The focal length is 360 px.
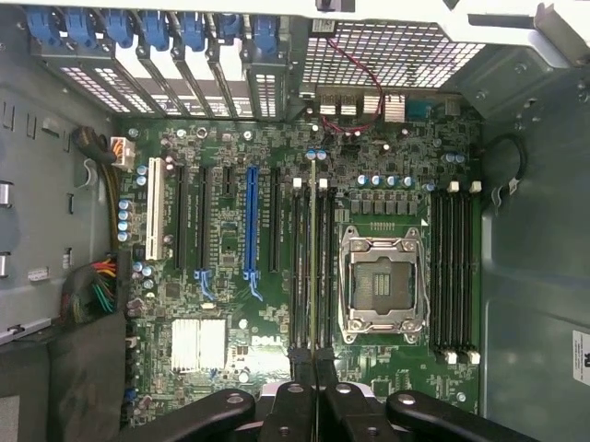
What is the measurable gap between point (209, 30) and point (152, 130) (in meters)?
0.14

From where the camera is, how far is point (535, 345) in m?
0.26

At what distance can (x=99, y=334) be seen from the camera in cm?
24.8

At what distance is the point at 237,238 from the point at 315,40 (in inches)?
6.68

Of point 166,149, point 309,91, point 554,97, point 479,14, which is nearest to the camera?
point 479,14

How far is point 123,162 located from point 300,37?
0.570ft

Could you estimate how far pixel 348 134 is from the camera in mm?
318

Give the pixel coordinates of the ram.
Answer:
(312, 259)

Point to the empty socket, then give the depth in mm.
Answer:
(380, 281), 320 mm

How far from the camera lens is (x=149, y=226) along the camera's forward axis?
0.30 metres

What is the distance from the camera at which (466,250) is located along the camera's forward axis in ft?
1.06

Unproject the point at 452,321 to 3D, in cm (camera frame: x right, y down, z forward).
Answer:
(14.1, 8.6, 32.2)

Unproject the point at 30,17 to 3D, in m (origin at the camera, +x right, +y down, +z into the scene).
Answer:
(-0.142, -0.112, 0.194)

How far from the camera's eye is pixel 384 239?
32.0 centimetres

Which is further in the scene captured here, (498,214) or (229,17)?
(498,214)

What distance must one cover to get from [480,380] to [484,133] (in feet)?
0.73

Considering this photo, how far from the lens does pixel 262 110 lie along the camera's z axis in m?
0.29

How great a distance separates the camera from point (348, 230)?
12.65 inches

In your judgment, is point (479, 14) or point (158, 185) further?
point (158, 185)
